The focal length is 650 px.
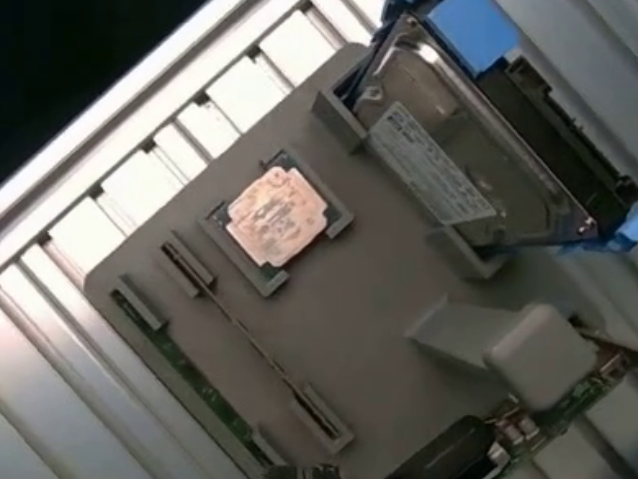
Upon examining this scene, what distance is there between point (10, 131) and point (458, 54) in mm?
1105

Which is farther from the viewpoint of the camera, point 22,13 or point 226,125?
point 22,13

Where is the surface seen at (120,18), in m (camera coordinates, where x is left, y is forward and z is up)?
(0.360, 1.151, 0.400)

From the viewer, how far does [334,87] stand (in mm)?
328

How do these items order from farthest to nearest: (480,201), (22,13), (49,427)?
(22,13), (49,427), (480,201)

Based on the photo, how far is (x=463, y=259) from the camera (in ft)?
1.111

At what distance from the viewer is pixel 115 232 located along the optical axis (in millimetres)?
356

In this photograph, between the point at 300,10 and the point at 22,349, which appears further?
the point at 300,10

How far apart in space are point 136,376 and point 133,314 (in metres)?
0.049

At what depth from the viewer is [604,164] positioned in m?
0.222

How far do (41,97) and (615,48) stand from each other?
1.013 meters

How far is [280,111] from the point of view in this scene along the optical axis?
36.2cm

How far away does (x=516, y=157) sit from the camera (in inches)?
8.85

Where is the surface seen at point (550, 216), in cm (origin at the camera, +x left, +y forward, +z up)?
(-8.1, 23.5, 0.8)

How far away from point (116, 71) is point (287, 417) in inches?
37.49

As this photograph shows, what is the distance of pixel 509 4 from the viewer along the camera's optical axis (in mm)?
385

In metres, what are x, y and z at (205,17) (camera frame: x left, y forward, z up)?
(0.065, 0.367, 0.127)

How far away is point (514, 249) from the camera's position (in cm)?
30.5

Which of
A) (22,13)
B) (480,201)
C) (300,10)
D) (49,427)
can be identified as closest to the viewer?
(480,201)

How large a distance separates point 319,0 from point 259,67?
0.052 m

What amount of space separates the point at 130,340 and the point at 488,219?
0.201 m

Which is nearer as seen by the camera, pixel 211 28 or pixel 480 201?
pixel 480 201

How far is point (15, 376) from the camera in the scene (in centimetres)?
34.7
